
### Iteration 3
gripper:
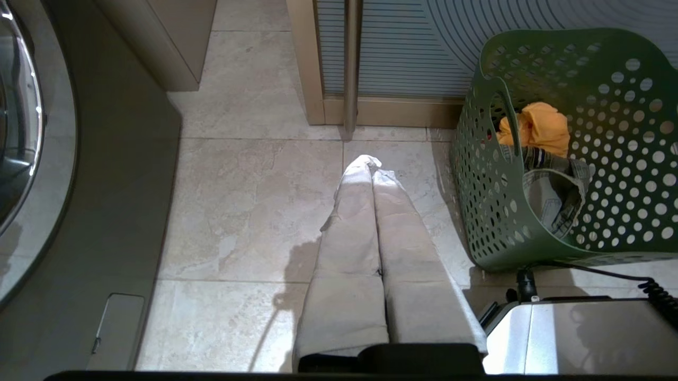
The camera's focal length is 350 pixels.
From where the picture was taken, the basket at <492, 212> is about 57.2 cm away.
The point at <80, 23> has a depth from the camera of 50.7 cm.
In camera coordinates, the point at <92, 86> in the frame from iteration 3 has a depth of 52.9 cm.
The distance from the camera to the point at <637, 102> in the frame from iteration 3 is 56.2 cm.

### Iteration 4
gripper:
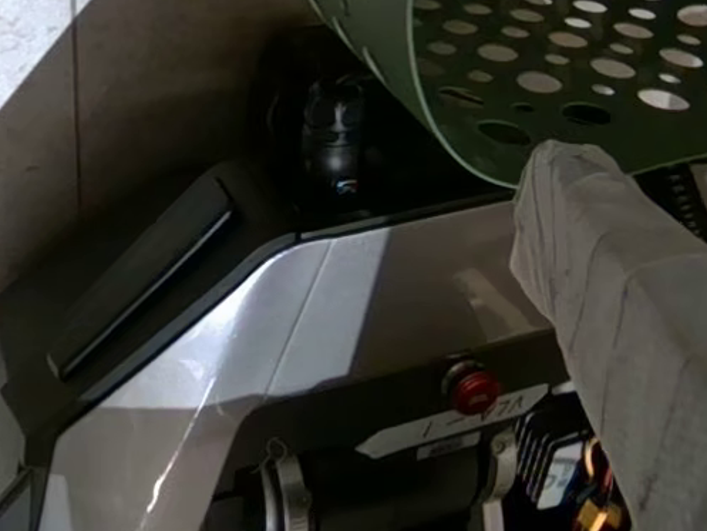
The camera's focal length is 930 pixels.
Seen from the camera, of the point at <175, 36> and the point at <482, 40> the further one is the point at <175, 36>.
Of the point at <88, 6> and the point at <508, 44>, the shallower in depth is the point at <508, 44>.
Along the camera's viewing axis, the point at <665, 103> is 42.1 cm out.
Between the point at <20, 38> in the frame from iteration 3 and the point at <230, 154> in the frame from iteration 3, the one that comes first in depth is the point at <20, 38> in the frame from iteration 3.
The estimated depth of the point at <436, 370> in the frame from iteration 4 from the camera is 51.5 cm.
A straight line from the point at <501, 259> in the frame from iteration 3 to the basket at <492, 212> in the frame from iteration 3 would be 9.5 cm long.
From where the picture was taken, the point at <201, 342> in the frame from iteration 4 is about 42.2 cm away.
